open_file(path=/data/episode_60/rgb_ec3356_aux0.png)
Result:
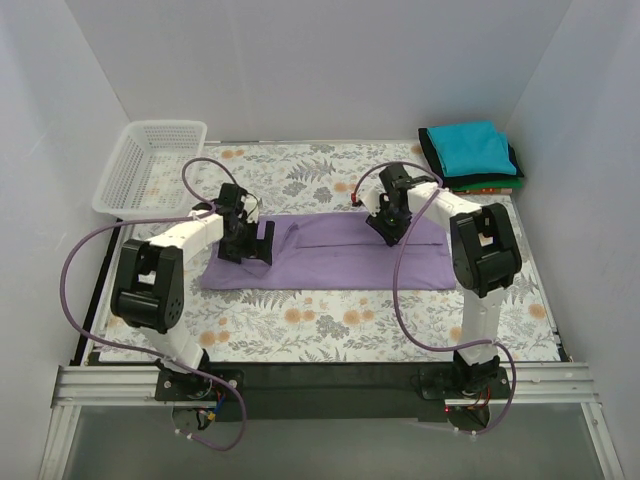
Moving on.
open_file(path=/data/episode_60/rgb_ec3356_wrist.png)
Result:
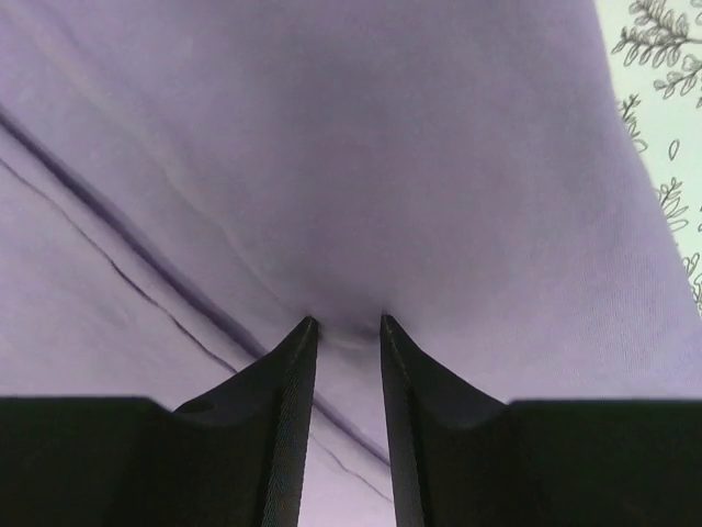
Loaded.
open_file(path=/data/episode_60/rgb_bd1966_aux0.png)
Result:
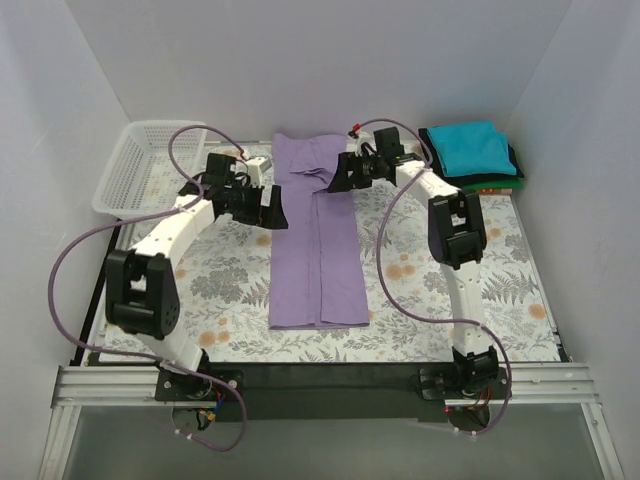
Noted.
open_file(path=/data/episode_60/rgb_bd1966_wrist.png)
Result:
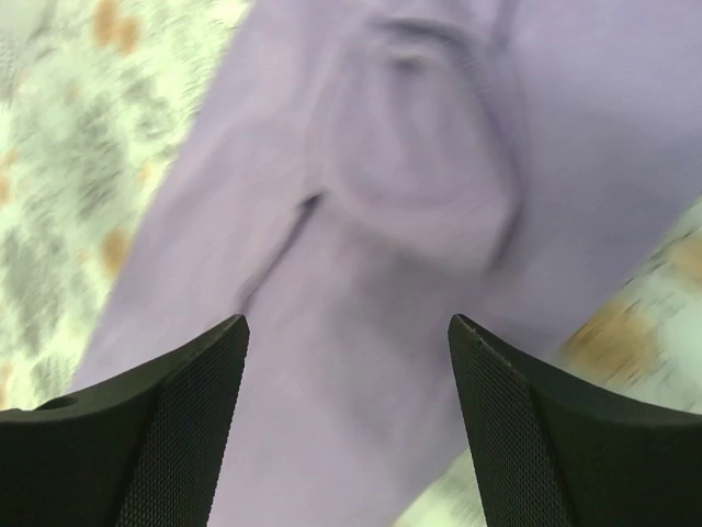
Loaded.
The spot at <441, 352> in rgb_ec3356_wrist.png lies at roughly 160 mm from the camera.
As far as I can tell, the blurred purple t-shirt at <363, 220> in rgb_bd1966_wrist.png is 212 mm from the camera.
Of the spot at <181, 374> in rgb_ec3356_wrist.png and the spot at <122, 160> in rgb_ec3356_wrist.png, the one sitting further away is the spot at <181, 374> in rgb_ec3356_wrist.png.
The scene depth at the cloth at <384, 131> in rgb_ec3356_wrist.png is 115 mm.
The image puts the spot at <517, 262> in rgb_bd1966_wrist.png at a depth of 172 mm.
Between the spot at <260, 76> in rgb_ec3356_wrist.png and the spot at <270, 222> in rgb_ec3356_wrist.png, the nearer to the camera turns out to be the spot at <260, 76> in rgb_ec3356_wrist.png.
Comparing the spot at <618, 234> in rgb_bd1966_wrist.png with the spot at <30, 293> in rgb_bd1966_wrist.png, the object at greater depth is the spot at <30, 293> in rgb_bd1966_wrist.png.
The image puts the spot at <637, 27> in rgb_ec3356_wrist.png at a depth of 103 mm.
